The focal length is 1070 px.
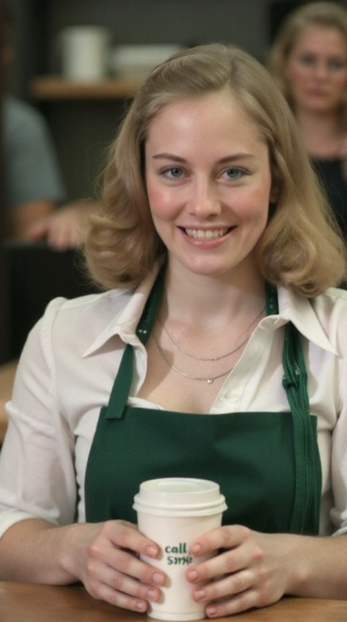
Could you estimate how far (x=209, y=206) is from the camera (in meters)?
1.44

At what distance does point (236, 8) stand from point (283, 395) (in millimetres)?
3093

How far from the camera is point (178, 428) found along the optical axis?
1422mm

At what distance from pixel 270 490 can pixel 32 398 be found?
395mm

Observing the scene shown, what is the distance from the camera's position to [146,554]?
1153 mm

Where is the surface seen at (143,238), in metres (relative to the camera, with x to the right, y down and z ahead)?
(-0.04, -0.11, 1.62)

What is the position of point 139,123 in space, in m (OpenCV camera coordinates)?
(-0.05, -0.27, 1.56)

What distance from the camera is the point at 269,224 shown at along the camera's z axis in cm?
157

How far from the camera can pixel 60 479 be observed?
1588mm

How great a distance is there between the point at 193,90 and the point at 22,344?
112cm

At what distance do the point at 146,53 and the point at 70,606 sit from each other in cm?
314

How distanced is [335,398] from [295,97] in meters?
1.93

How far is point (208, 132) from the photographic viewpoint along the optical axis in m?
1.45

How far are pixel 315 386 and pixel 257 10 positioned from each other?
3073mm

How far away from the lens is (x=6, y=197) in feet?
10.6

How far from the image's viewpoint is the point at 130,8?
437 centimetres

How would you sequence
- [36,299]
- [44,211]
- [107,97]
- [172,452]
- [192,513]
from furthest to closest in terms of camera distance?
[107,97]
[44,211]
[36,299]
[172,452]
[192,513]

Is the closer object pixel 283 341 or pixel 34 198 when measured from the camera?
pixel 283 341

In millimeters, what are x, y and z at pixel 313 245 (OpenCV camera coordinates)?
(203, -95, 1555)

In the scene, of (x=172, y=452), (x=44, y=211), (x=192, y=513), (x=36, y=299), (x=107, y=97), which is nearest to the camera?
(x=192, y=513)

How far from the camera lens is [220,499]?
1151mm

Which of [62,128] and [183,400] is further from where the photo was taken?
[62,128]

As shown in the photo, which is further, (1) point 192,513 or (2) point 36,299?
(2) point 36,299
